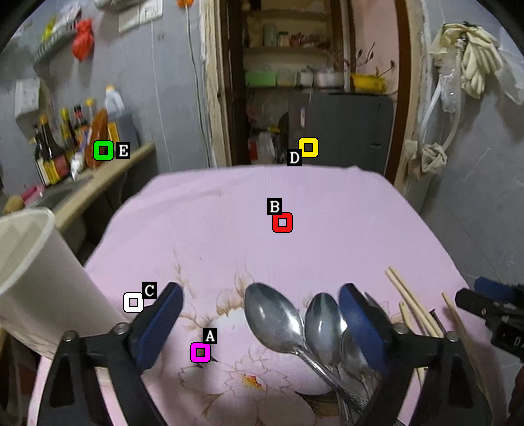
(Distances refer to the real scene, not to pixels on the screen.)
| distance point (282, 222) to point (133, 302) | 186 mm |
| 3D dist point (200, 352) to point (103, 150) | 685 mm |
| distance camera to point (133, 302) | 158 mm |
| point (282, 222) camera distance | 248 mm |
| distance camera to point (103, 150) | 517 mm |
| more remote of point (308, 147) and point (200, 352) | point (308, 147) |
